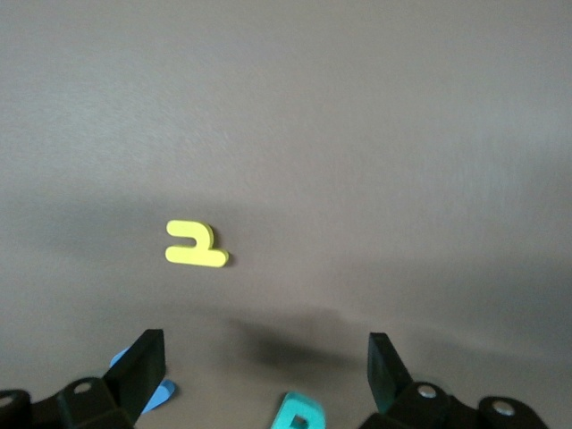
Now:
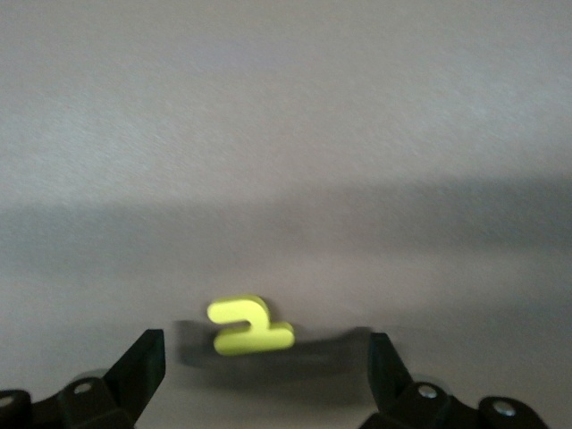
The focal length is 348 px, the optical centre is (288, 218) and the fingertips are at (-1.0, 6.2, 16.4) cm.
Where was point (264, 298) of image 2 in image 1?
[213, 227]
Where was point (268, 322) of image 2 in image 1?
[210, 244]
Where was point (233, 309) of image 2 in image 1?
[186, 227]
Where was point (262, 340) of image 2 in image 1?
[202, 256]
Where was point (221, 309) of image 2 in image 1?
[177, 225]
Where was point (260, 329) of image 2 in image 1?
[202, 247]
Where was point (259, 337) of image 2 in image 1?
[200, 253]
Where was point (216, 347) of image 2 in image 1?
[166, 253]
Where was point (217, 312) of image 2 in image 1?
[173, 226]
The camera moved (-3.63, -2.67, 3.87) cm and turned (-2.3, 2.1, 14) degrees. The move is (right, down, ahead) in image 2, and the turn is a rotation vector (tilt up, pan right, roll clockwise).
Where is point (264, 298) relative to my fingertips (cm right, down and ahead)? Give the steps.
Same point in image 1: (213, 227)
Lens distortion: small
With the camera's turn undone = (213, 227) rotated by (2.3, -2.1, -14) degrees = (203, 233)
Disparity in y = 233 - 298 = -65 px
Pixels from centre = 233 - 218 = 15 px
Depth = (focal length × move down - pixels from centre × move ahead) / disparity = (348 × (-2.67) - 15 × 3.87) / (-65) = (-929.16 - 58.05) / (-65) = -987.21 / (-65) = 15.2 cm
Right of the camera = (x - centre x) × depth / focal length = (264 - 288) × 15.2 / 348 = -1.0 cm
Down from the camera = (y - centre y) × depth / focal length = (298 - 218) × 15.2 / 348 = 3.5 cm
From the fingertips = (right, down, depth) - fingertips = (-1.0, 3.5, 15.2) - (-1.0, 6.2, 16.4) = (0.0, -2.7, -1.2) cm
Is that point where the fingertips would close? no
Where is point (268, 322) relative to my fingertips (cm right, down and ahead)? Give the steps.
Same point in image 1: (210, 244)
Lens distortion: small
With the camera's turn undone = (210, 244) rotated by (2.3, -2.1, -14) degrees = (204, 250)
Disparity in y = 250 - 322 = -72 px
Pixels from centre = 250 - 218 = 32 px
Depth = (focal length × move down - pixels from centre × move ahead) / disparity = (348 × (-2.67) - 32 × 3.87) / (-72) = (-929.16 - 123.84) / (-72) = -1053 / (-72) = 14.6 cm
Right of the camera = (x - centre x) × depth / focal length = (268 - 288) × 14.6 / 348 = -0.8 cm
Down from the camera = (y - centre y) × depth / focal length = (322 - 218) × 14.6 / 348 = 4.4 cm
From the fingertips = (right, down, depth) - fingertips = (-0.8, 4.4, 14.6) - (-1.0, 6.2, 16.4) = (0.2, -1.8, -1.8) cm
Is that point where the fingertips would close? no
